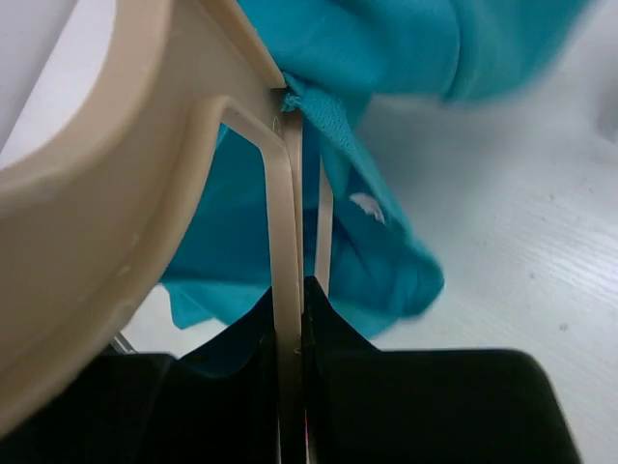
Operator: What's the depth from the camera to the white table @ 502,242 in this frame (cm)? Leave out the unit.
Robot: 25.3
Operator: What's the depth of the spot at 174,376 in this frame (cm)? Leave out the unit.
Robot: 3.3
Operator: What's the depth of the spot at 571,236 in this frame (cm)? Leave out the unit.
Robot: 23.7
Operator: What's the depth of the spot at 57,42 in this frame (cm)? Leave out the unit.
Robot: 51.4
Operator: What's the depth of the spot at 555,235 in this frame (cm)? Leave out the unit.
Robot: 24.1
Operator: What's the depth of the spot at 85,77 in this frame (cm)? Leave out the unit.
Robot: 47.4
